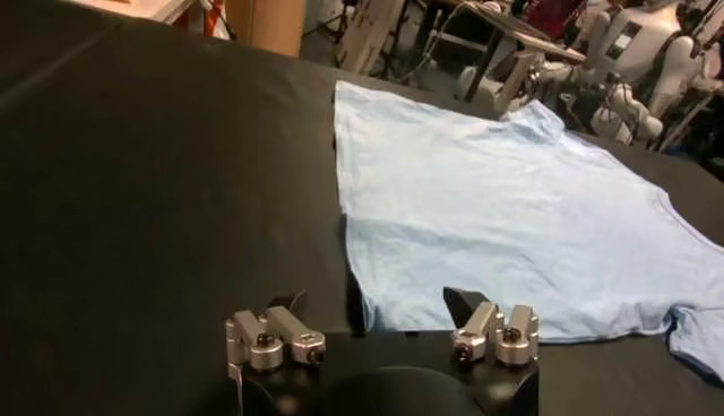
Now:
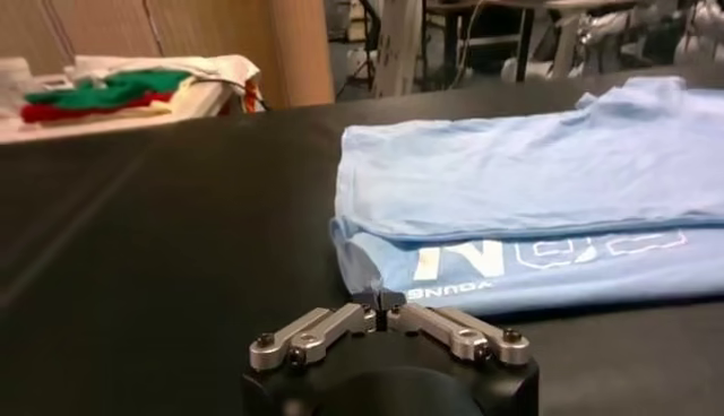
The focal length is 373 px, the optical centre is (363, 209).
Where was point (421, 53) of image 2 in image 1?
[395, 29]
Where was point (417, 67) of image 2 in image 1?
[388, 41]
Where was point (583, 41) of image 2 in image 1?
[532, 77]
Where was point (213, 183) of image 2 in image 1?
[166, 100]
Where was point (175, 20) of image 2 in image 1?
out of view
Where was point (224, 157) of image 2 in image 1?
[181, 76]
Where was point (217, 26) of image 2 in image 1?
out of view
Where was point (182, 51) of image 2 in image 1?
out of view
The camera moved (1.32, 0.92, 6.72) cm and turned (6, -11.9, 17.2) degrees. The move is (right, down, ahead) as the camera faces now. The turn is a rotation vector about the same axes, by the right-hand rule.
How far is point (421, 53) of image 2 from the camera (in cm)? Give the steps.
Same point in image 1: (395, 29)
Lens distortion: small
With the camera's turn undone = (395, 29) rotated by (-6, 11.9, -17.2) degrees = (422, 58)
Parallax in y = 58 - 53 = 5 px, too small to triangulate
Estimated depth ≈ 238.8 cm
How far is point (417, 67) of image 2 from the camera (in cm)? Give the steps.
Same point in image 1: (388, 41)
Lens distortion: small
With the camera's turn undone = (388, 41) rotated by (-6, 11.9, -17.2) degrees = (419, 71)
Parallax in y = 71 - 67 = 4 px, too small to triangulate
Estimated depth ≈ 245.6 cm
